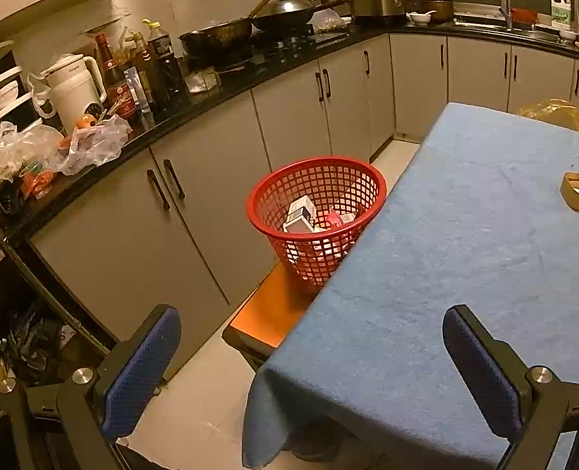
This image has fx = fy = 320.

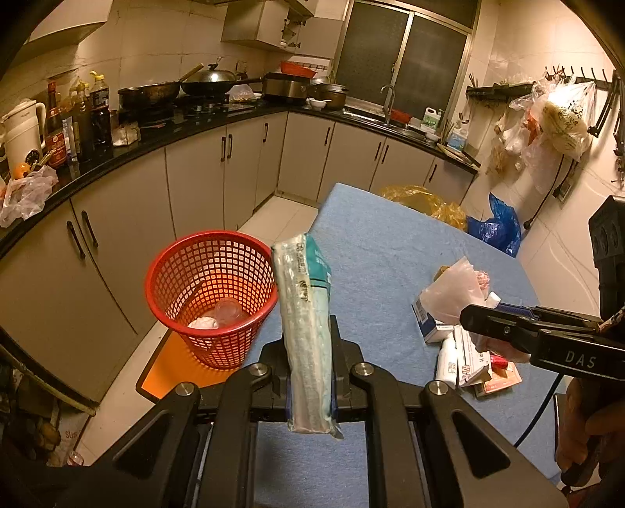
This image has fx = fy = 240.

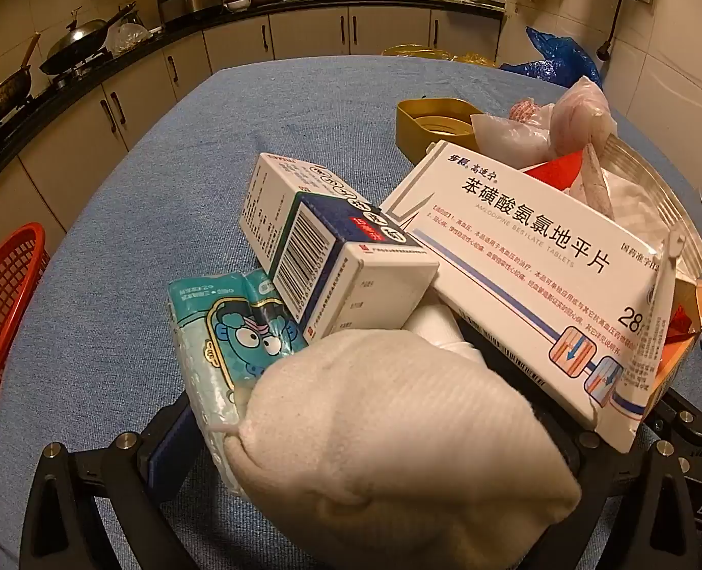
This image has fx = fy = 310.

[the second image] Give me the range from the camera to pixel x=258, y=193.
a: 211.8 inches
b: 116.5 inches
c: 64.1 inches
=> c: 64.1 inches
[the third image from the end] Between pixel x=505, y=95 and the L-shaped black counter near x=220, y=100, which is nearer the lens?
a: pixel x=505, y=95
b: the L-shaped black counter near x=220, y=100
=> b: the L-shaped black counter near x=220, y=100
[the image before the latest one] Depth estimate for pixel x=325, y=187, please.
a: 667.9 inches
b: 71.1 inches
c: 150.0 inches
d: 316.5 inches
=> b: 71.1 inches
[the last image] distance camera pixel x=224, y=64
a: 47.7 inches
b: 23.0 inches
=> a: 47.7 inches
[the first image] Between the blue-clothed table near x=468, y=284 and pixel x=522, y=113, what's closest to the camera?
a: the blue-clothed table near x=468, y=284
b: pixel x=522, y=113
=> a: the blue-clothed table near x=468, y=284
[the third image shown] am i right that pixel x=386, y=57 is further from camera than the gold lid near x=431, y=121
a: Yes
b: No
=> a: Yes
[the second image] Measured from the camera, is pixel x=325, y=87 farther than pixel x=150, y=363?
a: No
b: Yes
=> b: Yes
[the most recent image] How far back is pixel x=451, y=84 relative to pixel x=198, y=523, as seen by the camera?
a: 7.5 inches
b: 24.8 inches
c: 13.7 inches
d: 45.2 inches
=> a: 7.5 inches
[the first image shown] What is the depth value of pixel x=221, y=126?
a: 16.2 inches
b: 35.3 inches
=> b: 35.3 inches
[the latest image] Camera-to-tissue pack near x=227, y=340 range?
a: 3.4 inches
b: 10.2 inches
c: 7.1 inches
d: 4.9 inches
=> a: 3.4 inches
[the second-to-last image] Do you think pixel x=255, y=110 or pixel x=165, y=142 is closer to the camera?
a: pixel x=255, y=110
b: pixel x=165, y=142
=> b: pixel x=165, y=142
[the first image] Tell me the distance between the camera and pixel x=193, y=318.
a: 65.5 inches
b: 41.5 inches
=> b: 41.5 inches
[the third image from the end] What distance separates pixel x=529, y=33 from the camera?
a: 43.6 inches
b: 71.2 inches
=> a: 43.6 inches
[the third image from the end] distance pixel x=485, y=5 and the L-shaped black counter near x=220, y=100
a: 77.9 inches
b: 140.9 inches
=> a: 77.9 inches
